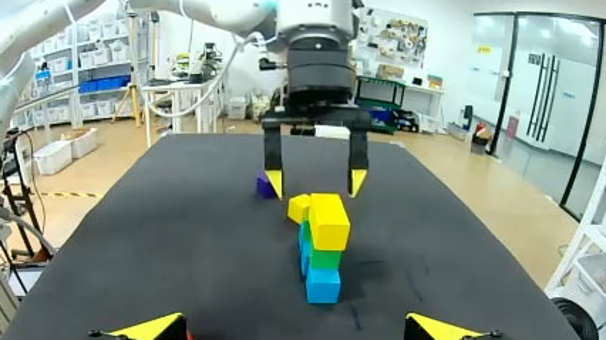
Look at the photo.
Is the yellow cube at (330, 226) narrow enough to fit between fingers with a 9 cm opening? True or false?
true

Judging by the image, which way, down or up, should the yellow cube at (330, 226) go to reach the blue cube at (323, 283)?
down

